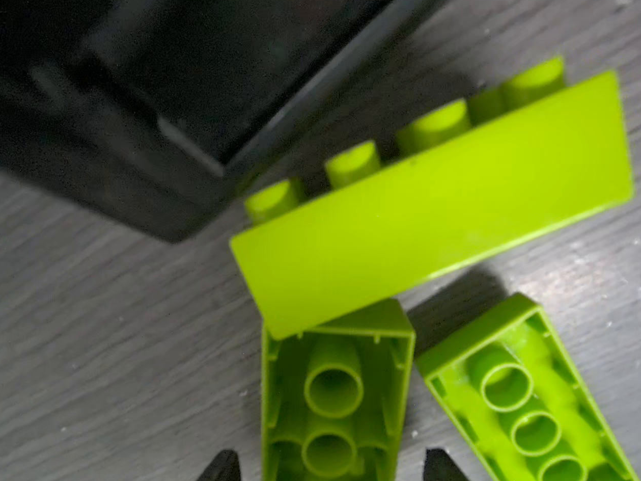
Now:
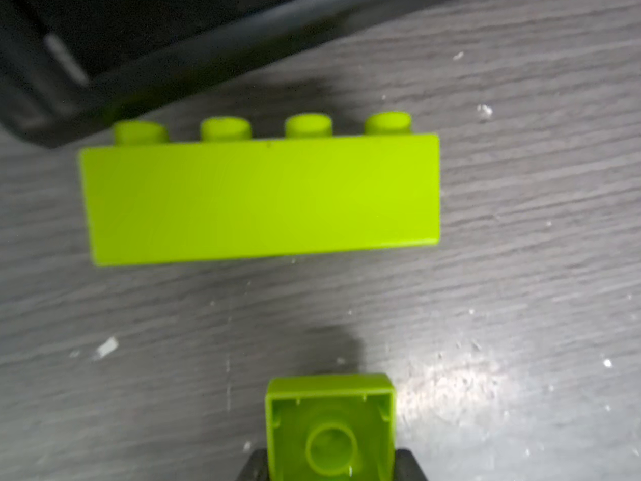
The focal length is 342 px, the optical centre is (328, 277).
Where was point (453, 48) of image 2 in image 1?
out of view
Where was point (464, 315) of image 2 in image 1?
[627, 248]
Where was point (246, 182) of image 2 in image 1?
[397, 209]
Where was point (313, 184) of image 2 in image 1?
[472, 186]
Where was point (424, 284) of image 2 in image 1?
[574, 229]
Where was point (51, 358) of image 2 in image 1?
[225, 402]
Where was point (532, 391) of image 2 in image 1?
out of view
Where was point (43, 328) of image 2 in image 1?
[211, 379]
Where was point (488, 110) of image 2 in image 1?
out of view
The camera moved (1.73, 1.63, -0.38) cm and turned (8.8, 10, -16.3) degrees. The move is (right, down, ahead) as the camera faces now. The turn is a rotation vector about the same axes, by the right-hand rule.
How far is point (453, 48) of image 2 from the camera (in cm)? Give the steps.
In image 1: out of view, so can't triangulate
Estimated depth ≈ 9.1 cm
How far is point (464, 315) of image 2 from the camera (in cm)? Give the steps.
In image 1: (627, 248)
Lens distortion: small
With the camera's turn undone = (627, 248) rotated by (-8.8, -10, 16.3) degrees = (529, 369)
Shift in x = 529 - 464 = 65 px
Pixels from centre = 529 - 328 = 201 px
Depth = (focal length × move right - pixels from centre × move ahead) / shift = (342 × 1.73 - 201 × (-0.38)) / 65 = (591.66 - (-76.38)) / 65 = 668.04 / 65 = 10.3 cm
